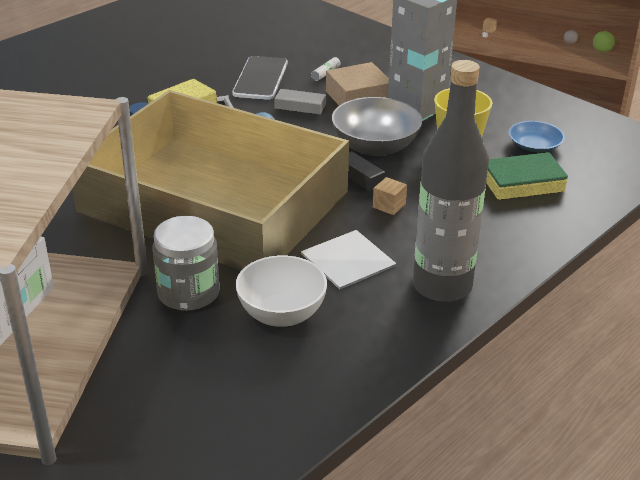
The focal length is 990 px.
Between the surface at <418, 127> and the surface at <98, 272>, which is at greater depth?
The surface at <418, 127>.
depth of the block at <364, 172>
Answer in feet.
4.7 feet.
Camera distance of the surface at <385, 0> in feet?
12.7 feet.
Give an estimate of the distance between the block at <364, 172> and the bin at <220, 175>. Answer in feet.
0.7 feet.
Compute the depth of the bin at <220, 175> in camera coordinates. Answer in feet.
4.8 feet.
